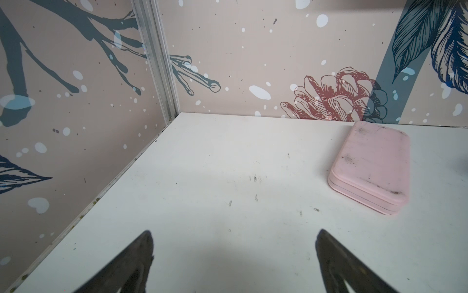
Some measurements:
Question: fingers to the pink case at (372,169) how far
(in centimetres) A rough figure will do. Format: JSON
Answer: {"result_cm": 25}

